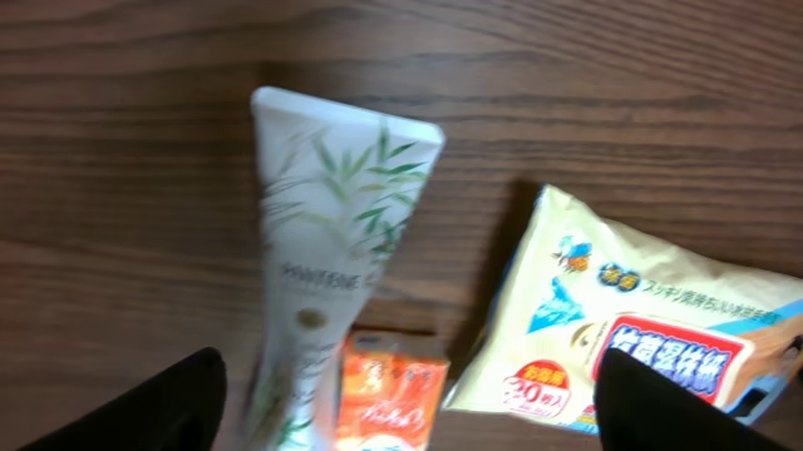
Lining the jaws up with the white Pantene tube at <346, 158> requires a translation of 21 millimetres to the left and 25 millimetres up.
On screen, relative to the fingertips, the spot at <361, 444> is lower.
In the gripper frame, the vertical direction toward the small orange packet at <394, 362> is down.
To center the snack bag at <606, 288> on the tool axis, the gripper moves 102 millimetres to the right and 45 millimetres down.
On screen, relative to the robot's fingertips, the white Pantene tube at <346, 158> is higher.
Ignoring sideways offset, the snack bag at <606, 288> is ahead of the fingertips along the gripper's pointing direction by 97 millimetres.
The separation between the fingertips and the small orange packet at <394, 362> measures 107 millimetres.
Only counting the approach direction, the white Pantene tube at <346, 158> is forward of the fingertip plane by 86 millimetres.
